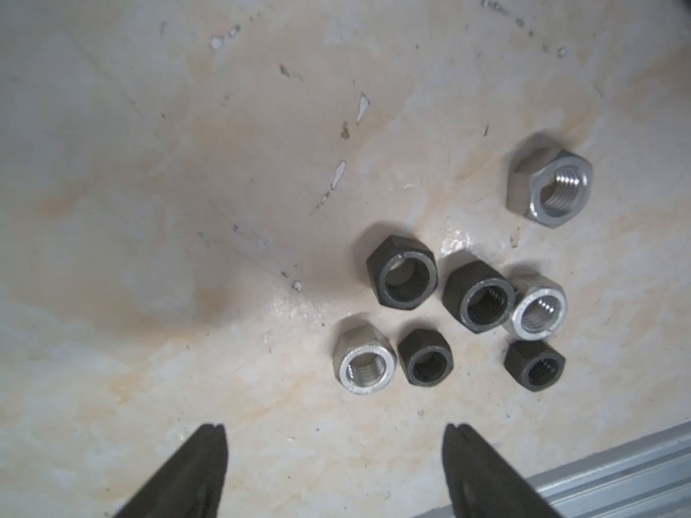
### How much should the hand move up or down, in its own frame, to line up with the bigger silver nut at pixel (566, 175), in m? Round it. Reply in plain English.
The up/down offset of the bigger silver nut at pixel (566, 175) from the tool axis, in the gripper's own frame, is 0.06 m up.

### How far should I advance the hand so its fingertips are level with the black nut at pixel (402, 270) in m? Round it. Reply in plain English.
The approach depth from the fingertips to the black nut at pixel (402, 270) is about 0.04 m.

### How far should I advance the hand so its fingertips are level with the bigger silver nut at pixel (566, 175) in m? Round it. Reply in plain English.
The approach depth from the fingertips to the bigger silver nut at pixel (566, 175) is about 0.05 m.

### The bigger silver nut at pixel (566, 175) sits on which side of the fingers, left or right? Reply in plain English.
Compared with the jaws, the bigger silver nut at pixel (566, 175) is off to the right.

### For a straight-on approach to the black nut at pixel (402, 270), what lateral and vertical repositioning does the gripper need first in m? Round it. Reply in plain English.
Depth aside, aligning with the black nut at pixel (402, 270) needs a move of 0.03 m to the right and 0.03 m up.

